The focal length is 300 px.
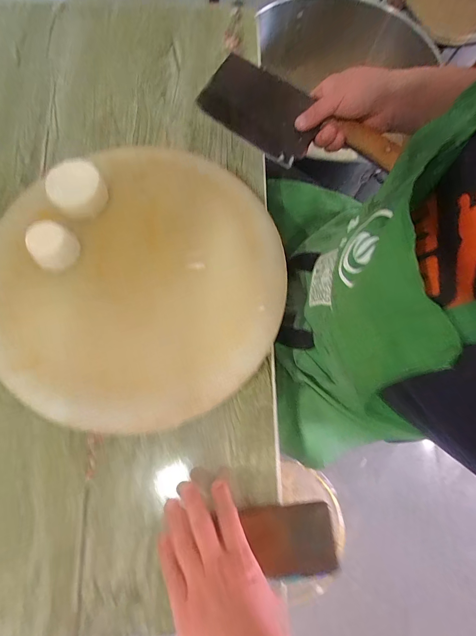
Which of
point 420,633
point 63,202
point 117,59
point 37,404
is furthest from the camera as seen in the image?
point 420,633

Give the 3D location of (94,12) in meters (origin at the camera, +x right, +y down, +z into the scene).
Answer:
(-0.270, -0.574, 0.572)

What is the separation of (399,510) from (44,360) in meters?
0.97

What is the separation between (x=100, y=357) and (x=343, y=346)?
28.6 centimetres

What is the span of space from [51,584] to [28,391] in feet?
0.71

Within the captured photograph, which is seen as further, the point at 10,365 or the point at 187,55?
the point at 187,55

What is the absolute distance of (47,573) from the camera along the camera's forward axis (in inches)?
13.52

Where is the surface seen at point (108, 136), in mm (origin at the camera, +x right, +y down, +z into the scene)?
(-216, -302, 507)

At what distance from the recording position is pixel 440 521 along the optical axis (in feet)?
2.78

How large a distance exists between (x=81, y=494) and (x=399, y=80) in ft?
2.01

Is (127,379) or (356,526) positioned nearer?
(127,379)

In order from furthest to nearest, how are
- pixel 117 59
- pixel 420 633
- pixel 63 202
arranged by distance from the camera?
1. pixel 420 633
2. pixel 117 59
3. pixel 63 202

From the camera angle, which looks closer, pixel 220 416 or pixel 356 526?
pixel 220 416

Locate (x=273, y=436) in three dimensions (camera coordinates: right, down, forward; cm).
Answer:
(4.6, 15.5, 39.6)

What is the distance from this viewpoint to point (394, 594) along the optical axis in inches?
31.86

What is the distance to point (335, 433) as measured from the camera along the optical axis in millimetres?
432

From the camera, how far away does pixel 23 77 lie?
1.778ft

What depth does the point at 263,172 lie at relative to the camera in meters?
0.49

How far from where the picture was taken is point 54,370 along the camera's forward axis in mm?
360

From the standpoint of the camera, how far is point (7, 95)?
1.762 feet

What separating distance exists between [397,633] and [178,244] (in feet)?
3.58

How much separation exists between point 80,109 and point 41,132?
0.08 m

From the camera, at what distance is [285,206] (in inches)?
21.21
